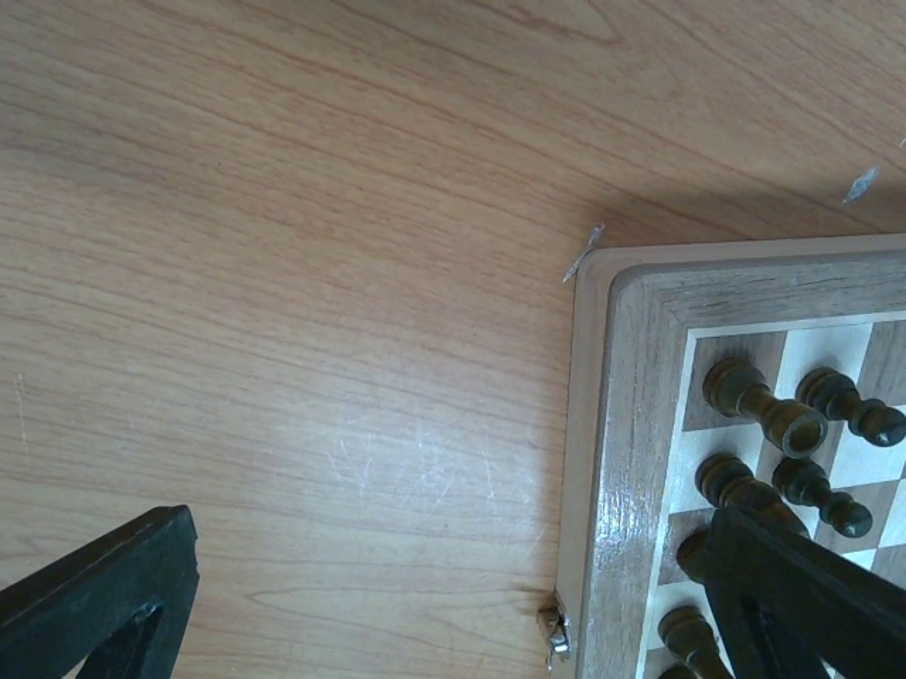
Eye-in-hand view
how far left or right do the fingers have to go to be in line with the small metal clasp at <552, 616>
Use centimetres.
right: 3.9

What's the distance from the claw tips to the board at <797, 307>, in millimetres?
127

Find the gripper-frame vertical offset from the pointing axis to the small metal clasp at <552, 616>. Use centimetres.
down: 11.3

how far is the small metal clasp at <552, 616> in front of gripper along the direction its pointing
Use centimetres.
7.6

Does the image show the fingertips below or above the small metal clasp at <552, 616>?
above

